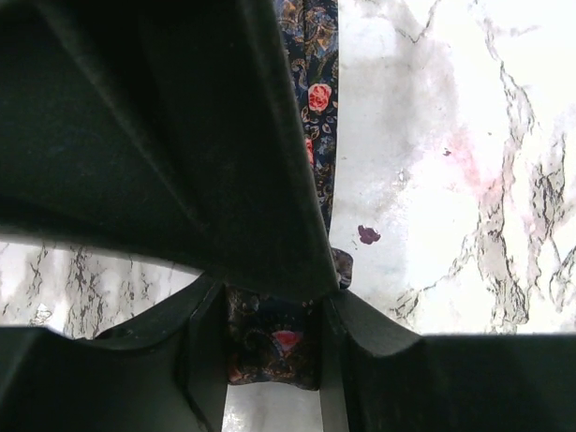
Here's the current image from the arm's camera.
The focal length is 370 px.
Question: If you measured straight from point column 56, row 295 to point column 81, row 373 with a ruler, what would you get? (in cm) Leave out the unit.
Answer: 13.0

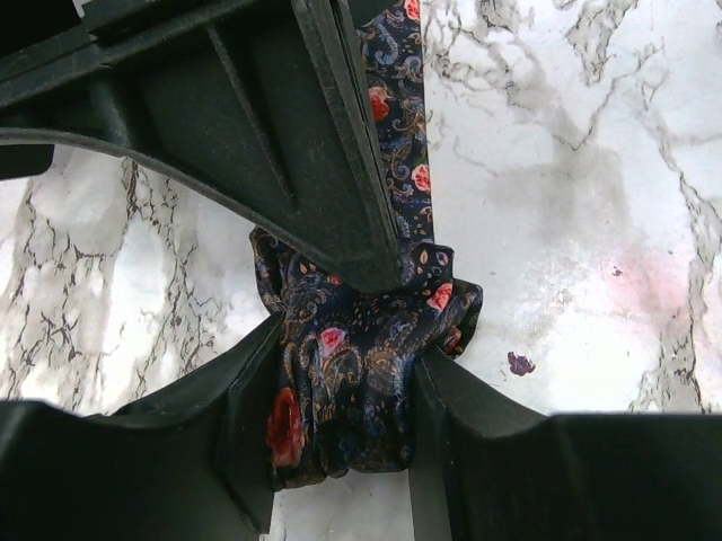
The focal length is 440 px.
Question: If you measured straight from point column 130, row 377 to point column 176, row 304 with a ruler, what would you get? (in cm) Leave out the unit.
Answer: 3.2

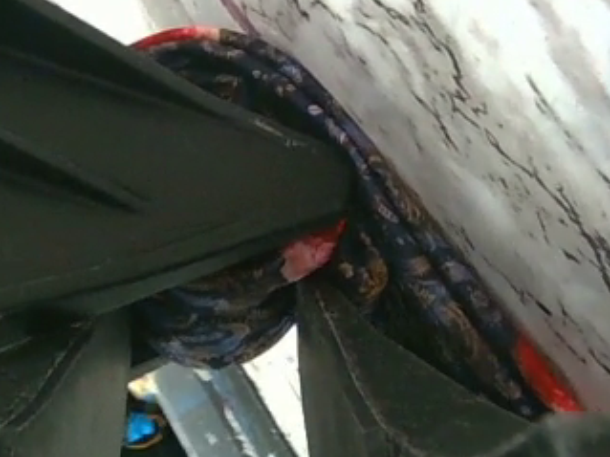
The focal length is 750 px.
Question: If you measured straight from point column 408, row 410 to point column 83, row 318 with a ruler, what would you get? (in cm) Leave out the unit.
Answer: 5.4

